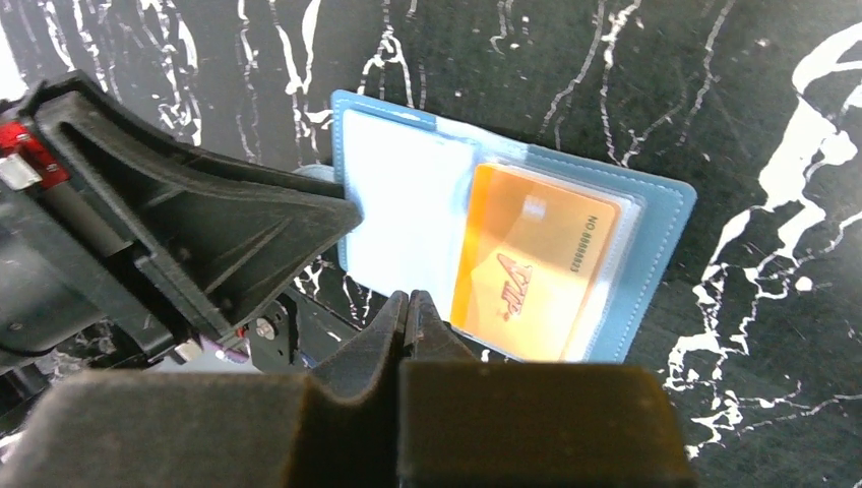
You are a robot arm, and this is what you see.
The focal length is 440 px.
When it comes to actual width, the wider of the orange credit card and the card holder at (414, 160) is the card holder.
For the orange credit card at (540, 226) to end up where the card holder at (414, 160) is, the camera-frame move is 50 mm left, 30 mm up and 22 mm forward.
